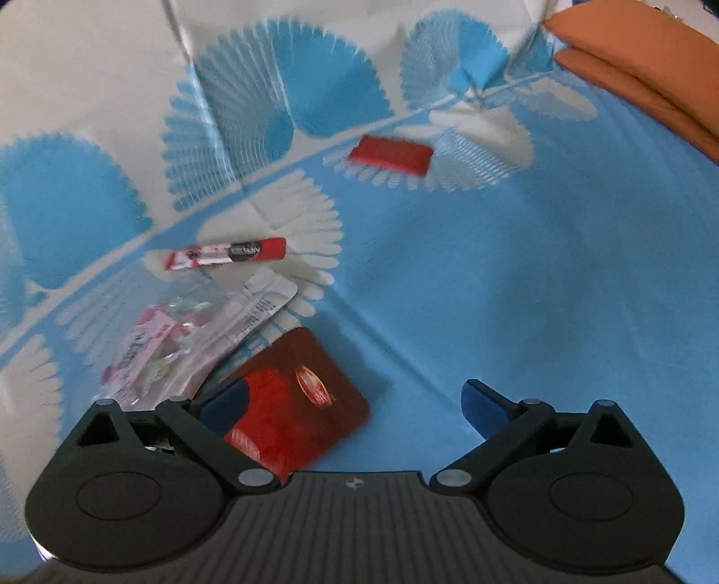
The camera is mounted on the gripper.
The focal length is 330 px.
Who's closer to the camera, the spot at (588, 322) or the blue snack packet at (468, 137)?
not visible
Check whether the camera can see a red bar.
yep
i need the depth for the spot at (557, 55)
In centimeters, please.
52.3 centimeters
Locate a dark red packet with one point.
(295, 394)
